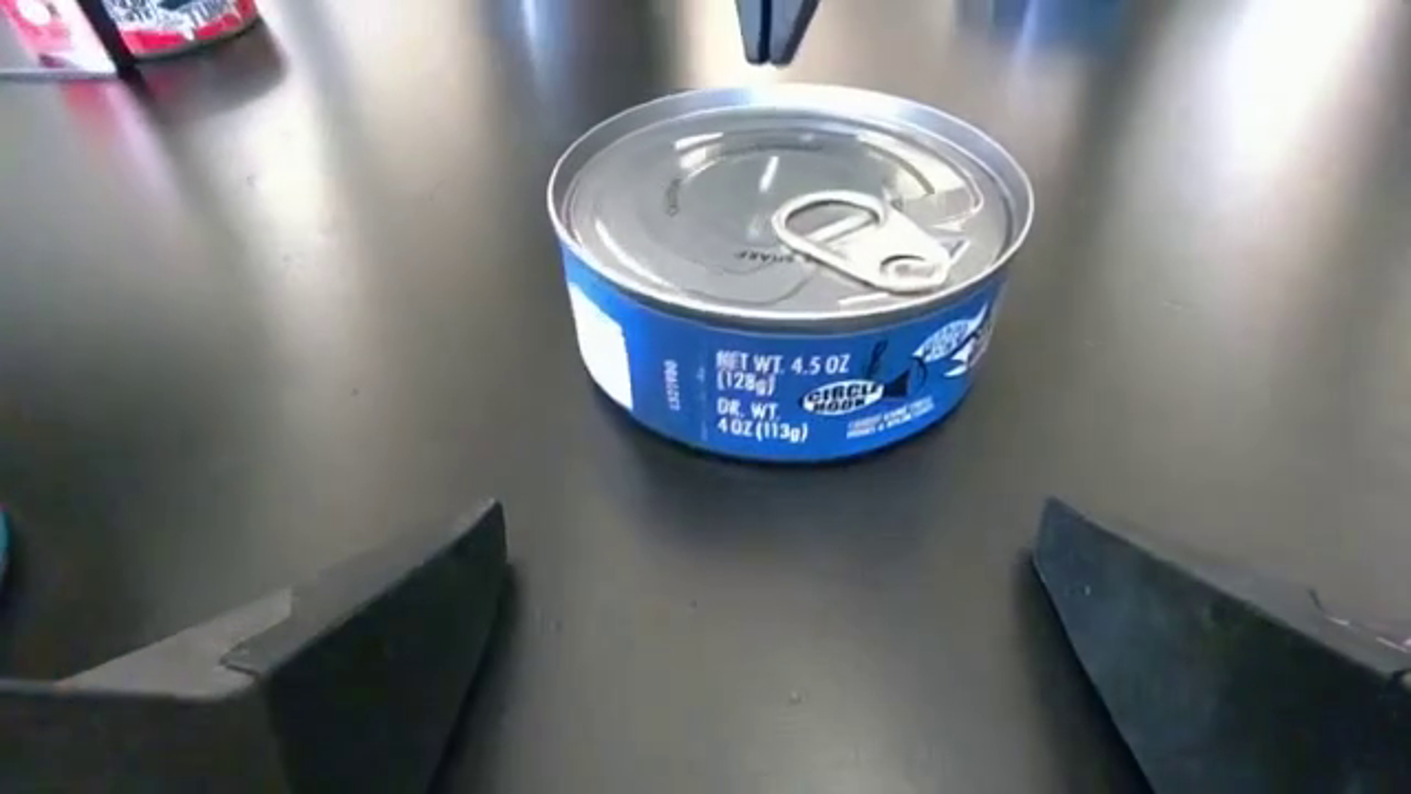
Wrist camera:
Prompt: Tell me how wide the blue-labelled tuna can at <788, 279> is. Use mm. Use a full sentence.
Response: The blue-labelled tuna can at <788, 279> is roughly 71 millimetres across.

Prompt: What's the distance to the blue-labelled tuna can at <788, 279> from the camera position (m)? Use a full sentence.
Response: The camera sees the blue-labelled tuna can at <788, 279> at a depth of 0.112 metres.

